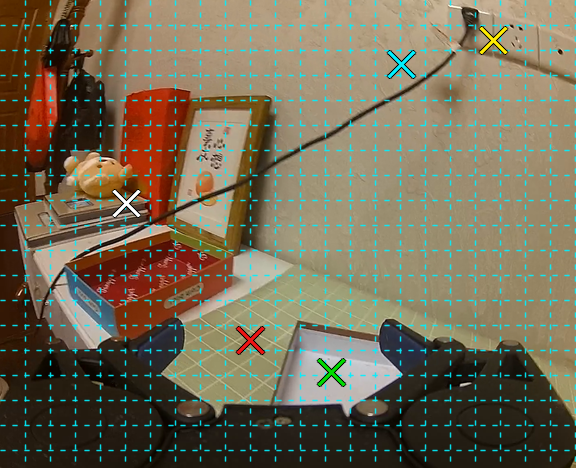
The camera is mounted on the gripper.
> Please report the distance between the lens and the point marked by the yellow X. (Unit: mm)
Roughly 350 mm.
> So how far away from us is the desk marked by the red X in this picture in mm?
395 mm or so.
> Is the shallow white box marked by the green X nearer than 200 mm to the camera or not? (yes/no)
No.
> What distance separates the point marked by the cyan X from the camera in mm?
Somewhere near 462 mm.
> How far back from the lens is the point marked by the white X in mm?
Roughly 718 mm from the viewpoint.
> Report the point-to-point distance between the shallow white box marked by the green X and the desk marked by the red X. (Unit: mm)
Around 119 mm.
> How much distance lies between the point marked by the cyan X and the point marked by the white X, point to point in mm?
The distance is about 714 mm.
